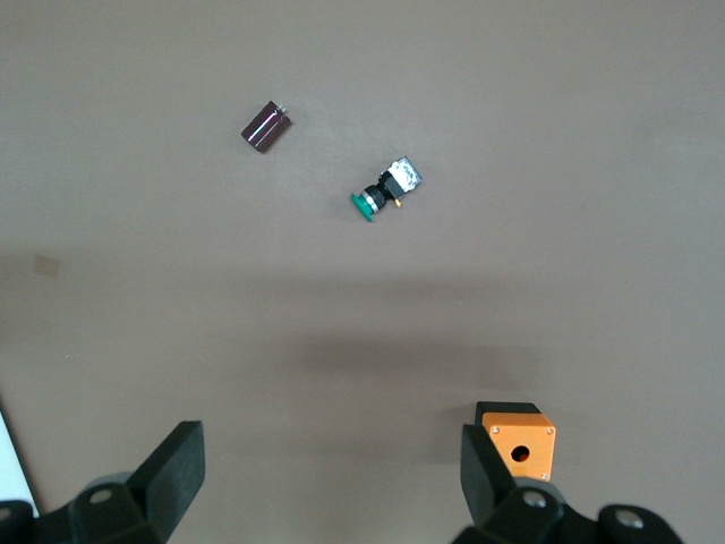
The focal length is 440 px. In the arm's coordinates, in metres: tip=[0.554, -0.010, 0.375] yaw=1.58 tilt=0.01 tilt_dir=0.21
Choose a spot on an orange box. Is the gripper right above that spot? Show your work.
Orange box: pixel (519, 444)
Spot straight below the gripper: (352, 282)
Offset right in the picture ~ 0.191 m
Offset up in the picture ~ -0.186 m
Picture right, in the arm's axes = (cos(yaw), sin(yaw)) = (cos(1.58), sin(1.58)) = (-0.009, 1.000)
Picture up, in the arm's axes = (-sin(yaw), cos(yaw)) = (-1.000, -0.009)
Move = offset right * picture right + offset up * picture up = 0.191 * (-0.009, 1.000) + (-0.186) * (-1.000, -0.009) = (0.184, 0.193) m
Target = tip + move = (0.554, -0.010) + (0.184, 0.193) = (0.738, 0.183) m
Length of the move = sqrt(0.184**2 + 0.193**2) = 0.267 m
Lined up (within 0.02 m)? 0.267 >= 0.02, so no
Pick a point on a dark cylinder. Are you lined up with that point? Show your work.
Dark cylinder: pixel (264, 126)
Spot straight below the gripper: (352, 282)
Offset right in the picture ~ -0.094 m
Offset up in the picture ~ 0.181 m
Picture right, in the arm's axes = (cos(yaw), sin(yaw)) = (cos(1.58), sin(1.58)) = (-0.009, 1.000)
Picture up, in the arm's axes = (-sin(yaw), cos(yaw)) = (-1.000, -0.009)
Move = offset right * picture right + offset up * picture up = -0.094 * (-0.009, 1.000) + 0.181 * (-1.000, -0.009) = (-0.180, -0.096) m
Target = tip + move = (0.554, -0.010) + (-0.180, -0.096) = (0.374, -0.106) m
Length of the move = sqrt((-0.180)**2 + (-0.096)**2) = 0.204 m
Lined up (within 0.02 m)? 0.204 >= 0.02, so no
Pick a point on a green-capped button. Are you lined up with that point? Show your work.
Green-capped button: pixel (385, 189)
Spot straight below the gripper: (352, 282)
Offset right in the picture ~ 0.039 m
Offset up in the picture ~ 0.110 m
Picture right, in the arm's axes = (cos(yaw), sin(yaw)) = (cos(1.58), sin(1.58)) = (-0.009, 1.000)
Picture up, in the arm's axes = (-sin(yaw), cos(yaw)) = (-1.000, -0.009)
Move = offset right * picture right + offset up * picture up = 0.039 * (-0.009, 1.000) + 0.110 * (-1.000, -0.009) = (-0.110, 0.038) m
Target = tip + move = (0.554, -0.010) + (-0.110, 0.038) = (0.444, 0.028) m
Length of the move = sqrt((-0.110)**2 + 0.038**2) = 0.116 m
Lined up (within 0.02 m)? 0.116 >= 0.02, so no
